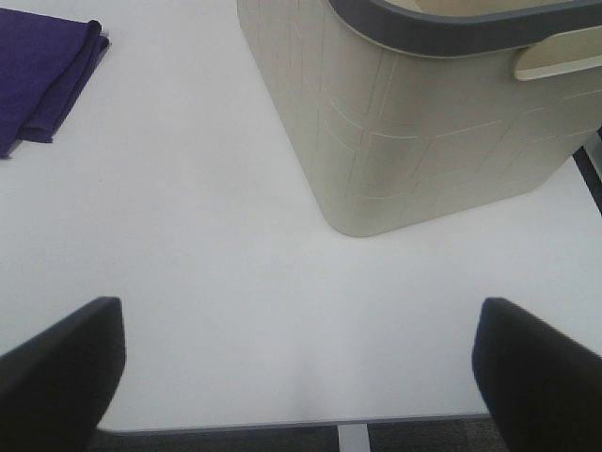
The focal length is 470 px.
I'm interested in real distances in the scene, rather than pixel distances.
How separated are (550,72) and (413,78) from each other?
3.09 inches

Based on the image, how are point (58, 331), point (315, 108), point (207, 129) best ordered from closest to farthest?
point (58, 331)
point (315, 108)
point (207, 129)

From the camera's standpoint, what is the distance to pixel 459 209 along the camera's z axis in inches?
15.76

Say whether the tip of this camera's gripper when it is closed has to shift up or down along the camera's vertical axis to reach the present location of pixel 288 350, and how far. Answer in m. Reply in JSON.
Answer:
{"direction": "down", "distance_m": 0.069}

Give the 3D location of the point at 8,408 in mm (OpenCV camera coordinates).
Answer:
(-45, 30, 73)

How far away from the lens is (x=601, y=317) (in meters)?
0.366

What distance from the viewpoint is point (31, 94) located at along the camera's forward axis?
43.7 cm

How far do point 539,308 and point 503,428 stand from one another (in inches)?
11.56

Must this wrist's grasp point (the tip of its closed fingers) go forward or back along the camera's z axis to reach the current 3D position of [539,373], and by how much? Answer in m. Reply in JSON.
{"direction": "back", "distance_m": 0.025}

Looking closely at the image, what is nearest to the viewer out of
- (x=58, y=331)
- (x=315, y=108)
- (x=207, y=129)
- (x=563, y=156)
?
(x=58, y=331)

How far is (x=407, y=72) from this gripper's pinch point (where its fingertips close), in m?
0.148

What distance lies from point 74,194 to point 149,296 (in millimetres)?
116

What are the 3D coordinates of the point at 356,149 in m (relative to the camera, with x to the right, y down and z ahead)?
(0.033, -0.037, 0.285)

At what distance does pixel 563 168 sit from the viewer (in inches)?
17.54

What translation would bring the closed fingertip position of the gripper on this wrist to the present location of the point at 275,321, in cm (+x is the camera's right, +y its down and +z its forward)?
(-1.9, 5.1, 22.5)

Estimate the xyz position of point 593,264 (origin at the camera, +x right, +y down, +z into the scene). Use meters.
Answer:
(0.240, 0.045, 0.392)

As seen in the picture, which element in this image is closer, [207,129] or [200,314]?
[200,314]

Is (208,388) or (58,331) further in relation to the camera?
(208,388)

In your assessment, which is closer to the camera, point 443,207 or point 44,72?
point 443,207

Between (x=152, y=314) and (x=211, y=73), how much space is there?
0.257 meters

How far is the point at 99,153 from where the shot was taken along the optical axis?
41.8 cm

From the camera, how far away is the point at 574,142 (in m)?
0.351

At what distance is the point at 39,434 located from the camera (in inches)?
3.22

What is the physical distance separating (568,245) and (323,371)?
0.775 ft

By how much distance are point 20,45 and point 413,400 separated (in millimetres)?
484

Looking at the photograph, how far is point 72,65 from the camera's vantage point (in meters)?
0.465

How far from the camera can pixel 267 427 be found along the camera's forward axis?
0.308m
